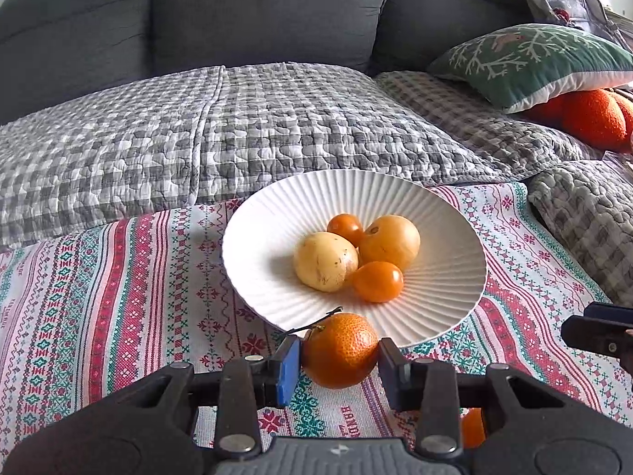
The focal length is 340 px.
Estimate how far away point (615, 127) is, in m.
0.43
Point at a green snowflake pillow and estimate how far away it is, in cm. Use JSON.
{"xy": [523, 65], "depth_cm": 42.7}
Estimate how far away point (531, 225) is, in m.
0.36
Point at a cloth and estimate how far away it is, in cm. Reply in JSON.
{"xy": [82, 314], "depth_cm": 22.7}
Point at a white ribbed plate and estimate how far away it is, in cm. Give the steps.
Position in the image: (446, 277)
Endpoints: (224, 236), (486, 272)
Size in pixels = √((486 − 224)² + (272 − 236)²) = 264 px
Physical size ≈ 20.6 cm
Distance from the camera = focal length × physical size / size in pixels = 340 × 20.6 / 264 = 26.5 cm
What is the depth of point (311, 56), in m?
0.69
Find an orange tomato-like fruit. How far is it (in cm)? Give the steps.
Position in the image: (339, 352)
Endpoints: (308, 375), (372, 328)
Size in pixels = √((372 − 308)² + (375 − 328)²) = 79 px
Physical size ≈ 3.5 cm
Distance from the camera = focal length × physical size / size in pixels = 340 × 3.5 / 79 = 15.1 cm
